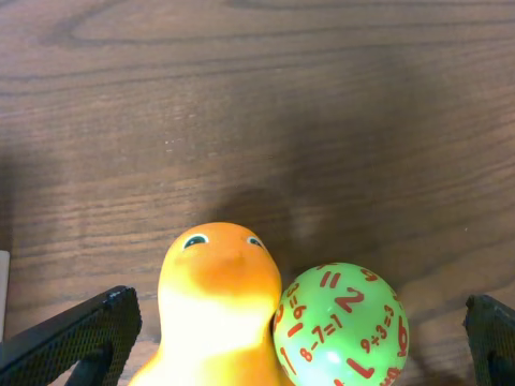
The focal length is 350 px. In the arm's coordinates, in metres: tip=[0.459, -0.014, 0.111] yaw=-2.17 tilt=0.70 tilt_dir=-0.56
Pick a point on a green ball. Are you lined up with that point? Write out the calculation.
Green ball: pixel (341, 336)
Where the gripper would land if lowered vertically: (304, 306)
Gap right in the picture ≈ 0.016 m
Gap up in the picture ≈ -0.011 m
Picture right, in the arm's axes = (cos(yaw), sin(yaw)) = (cos(-2.17), sin(-2.17)) = (-0.564, -0.826)
Picture up, in the arm's axes = (-sin(yaw), cos(yaw)) = (0.826, -0.564)
Move = gap right × picture right + gap up × picture up = 0.016 × (-0.564, -0.826) + (-0.011) × (0.826, -0.564) = (-0.018, -0.007) m
Target = tip + move = (0.459, -0.014) + (-0.018, -0.007) = (0.441, -0.021) m
Length of the move = √((-0.018)² + (-0.007)²) = 0.019 m
Lined up (within 0.02 m)? 0.019 < 0.02, so yes
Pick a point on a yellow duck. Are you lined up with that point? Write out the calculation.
Yellow duck: pixel (220, 279)
Where the gripper would land if lowered vertically: (304, 306)
Gap right in the picture ≈ -0.037 m
Gap up in the picture ≈ 0.012 m
Picture right, in the arm's axes = (cos(yaw), sin(yaw)) = (cos(-2.17), sin(-2.17)) = (-0.564, -0.826)
Picture up, in the arm's axes = (-sin(yaw), cos(yaw)) = (0.826, -0.564)
Move = gap right × picture right + gap up × picture up = -0.037 × (-0.564, -0.826) + 0.012 × (0.826, -0.564) = (0.031, 0.024) m
Target = tip + move = (0.459, -0.014) + (0.031, 0.024) = (0.490, 0.010) m
Length of the move = √(0.031² + 0.024²) = 0.039 m
Lined up (within 0.02 m)? 0.039 ≥ 0.02, so no
